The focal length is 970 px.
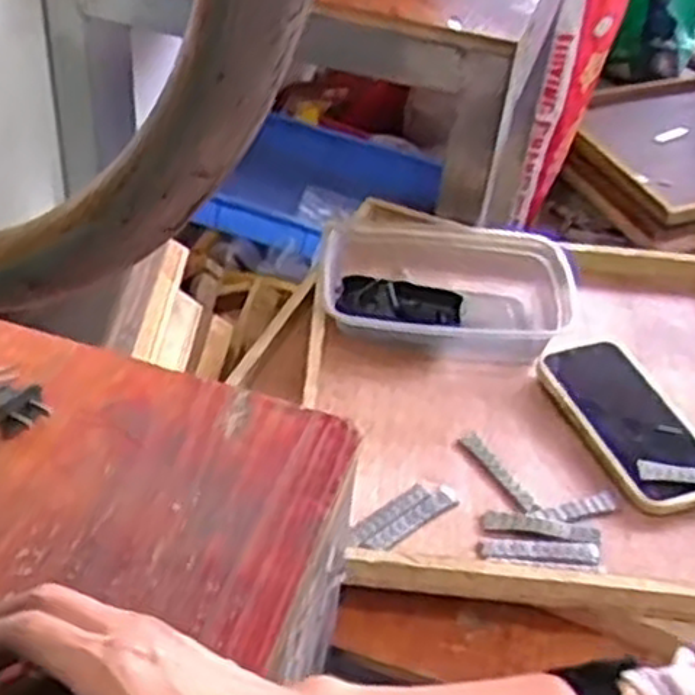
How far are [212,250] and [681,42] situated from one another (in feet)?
4.591

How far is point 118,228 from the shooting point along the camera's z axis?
312 millimetres

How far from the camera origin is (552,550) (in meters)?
0.690

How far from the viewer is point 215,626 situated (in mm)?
425

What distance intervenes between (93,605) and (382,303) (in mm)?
517

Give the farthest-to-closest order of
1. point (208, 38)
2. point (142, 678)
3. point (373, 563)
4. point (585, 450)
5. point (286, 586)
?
point (585, 450) → point (373, 563) → point (286, 586) → point (142, 678) → point (208, 38)

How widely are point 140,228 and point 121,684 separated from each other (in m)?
0.159

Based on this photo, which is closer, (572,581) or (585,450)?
(572,581)

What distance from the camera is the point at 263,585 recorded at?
443mm

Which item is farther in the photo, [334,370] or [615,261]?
[615,261]

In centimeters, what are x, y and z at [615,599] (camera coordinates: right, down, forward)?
(18.1, 17.0, 66.6)

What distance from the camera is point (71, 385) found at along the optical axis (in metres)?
0.526

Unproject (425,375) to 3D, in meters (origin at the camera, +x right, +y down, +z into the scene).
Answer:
(0.065, 0.023, 0.821)

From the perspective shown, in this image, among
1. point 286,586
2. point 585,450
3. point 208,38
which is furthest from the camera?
point 585,450

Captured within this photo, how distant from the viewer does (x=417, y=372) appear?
2.702 feet

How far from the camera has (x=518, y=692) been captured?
401mm

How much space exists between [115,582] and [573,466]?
0.415 metres

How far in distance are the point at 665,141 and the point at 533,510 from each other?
1.239m

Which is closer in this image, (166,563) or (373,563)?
(166,563)

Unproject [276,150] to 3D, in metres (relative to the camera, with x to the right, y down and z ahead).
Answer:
(-0.107, -0.297, 1.462)

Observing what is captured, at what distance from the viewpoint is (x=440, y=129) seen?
1567 mm

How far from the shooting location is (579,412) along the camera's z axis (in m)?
0.767

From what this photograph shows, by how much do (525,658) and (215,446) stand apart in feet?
1.019
